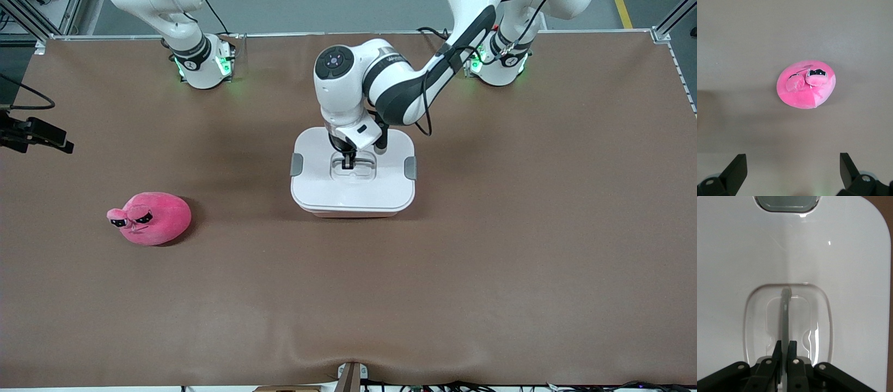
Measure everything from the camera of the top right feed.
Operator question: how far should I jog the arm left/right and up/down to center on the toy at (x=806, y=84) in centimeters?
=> Right 1.9 centimetres and up 6.7 centimetres.
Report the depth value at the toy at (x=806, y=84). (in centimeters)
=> About 41.5 centimetres.
